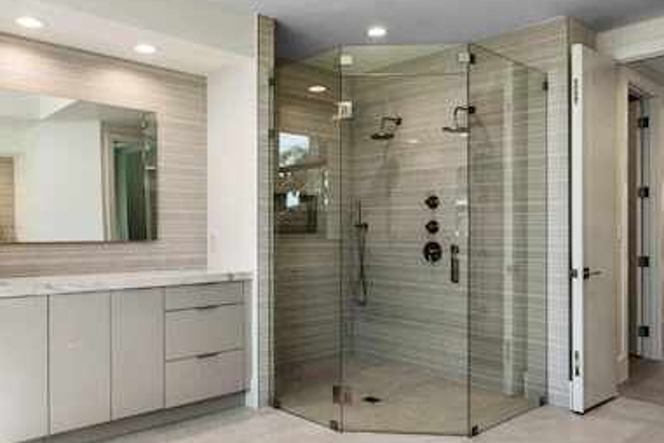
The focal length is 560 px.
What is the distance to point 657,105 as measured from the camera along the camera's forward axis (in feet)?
17.8

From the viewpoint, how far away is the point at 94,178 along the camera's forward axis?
340 centimetres

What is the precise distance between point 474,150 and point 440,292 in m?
0.95

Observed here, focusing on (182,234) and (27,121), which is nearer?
(27,121)

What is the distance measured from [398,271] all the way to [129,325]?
182 centimetres

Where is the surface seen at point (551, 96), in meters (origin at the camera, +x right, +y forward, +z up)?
(1.45, 3.97, 0.83)

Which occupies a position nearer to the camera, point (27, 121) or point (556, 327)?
point (27, 121)

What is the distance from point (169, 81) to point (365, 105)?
136 cm

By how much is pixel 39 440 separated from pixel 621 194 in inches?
166

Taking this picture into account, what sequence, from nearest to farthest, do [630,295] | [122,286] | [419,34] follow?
1. [122,286]
2. [419,34]
3. [630,295]

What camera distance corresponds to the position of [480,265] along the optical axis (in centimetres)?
376

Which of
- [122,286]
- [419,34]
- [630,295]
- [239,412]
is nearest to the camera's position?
[122,286]

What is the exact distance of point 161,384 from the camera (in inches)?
124

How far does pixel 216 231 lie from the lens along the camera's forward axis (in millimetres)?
3932

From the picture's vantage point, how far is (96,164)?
3.41 metres

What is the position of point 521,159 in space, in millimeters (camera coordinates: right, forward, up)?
(1272, 3980, 412)

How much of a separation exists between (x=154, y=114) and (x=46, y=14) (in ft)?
3.29

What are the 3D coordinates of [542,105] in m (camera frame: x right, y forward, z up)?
(1.40, 3.99, 0.77)

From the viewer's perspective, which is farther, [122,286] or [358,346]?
[358,346]

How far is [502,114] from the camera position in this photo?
3.89m

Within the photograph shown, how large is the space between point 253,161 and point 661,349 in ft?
13.5

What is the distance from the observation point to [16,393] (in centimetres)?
257

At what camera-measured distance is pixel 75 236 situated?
3305 mm
